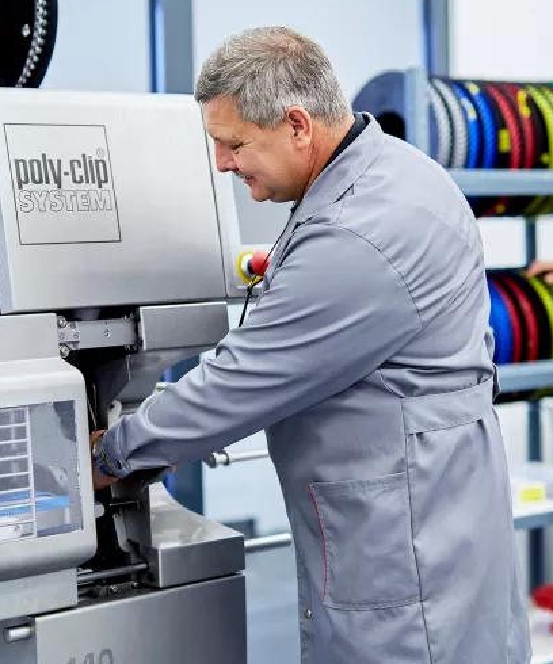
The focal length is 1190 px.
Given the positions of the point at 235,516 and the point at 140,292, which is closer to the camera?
the point at 140,292

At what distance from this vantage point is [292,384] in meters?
1.60

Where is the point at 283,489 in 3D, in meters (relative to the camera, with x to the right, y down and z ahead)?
(0.01, 0.23, 1.75)

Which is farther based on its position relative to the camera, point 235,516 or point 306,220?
point 235,516

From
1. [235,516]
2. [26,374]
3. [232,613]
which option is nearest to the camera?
[26,374]

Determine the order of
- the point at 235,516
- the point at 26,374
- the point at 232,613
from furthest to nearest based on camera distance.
the point at 235,516
the point at 232,613
the point at 26,374

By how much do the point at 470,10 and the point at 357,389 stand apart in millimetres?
2381

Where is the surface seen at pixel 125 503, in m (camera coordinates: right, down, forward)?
(-0.23, 0.26, 1.85)

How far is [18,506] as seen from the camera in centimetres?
156

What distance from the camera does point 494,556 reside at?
1757 mm

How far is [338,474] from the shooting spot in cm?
166

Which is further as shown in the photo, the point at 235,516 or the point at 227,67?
the point at 235,516

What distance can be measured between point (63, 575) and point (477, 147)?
5.33 ft

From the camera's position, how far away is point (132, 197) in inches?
68.2

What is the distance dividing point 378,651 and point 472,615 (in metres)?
0.15

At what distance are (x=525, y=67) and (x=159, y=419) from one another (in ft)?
8.40

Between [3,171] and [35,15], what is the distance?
0.51 m

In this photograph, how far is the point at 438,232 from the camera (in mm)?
1656

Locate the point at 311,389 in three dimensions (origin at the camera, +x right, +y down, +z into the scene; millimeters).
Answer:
(47, 78, 1611)

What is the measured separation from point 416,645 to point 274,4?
2.24 meters

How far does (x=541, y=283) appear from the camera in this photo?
3027mm

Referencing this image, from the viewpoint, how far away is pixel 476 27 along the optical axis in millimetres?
3728

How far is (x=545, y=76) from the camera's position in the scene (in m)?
3.84
